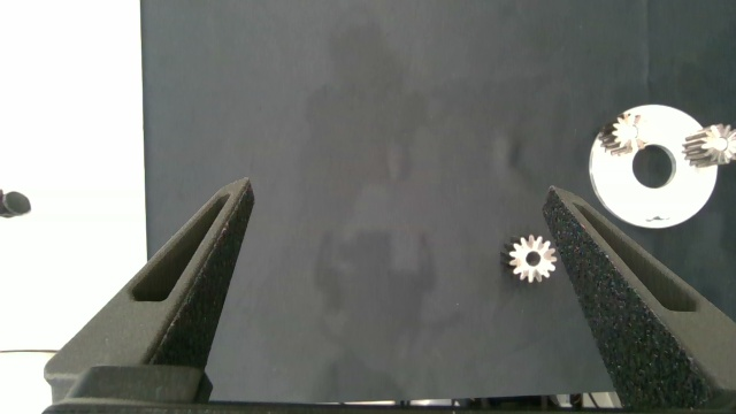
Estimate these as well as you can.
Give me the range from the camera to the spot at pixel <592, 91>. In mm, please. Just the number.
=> 436
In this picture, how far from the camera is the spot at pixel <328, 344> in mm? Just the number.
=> 428
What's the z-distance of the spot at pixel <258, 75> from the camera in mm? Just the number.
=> 441
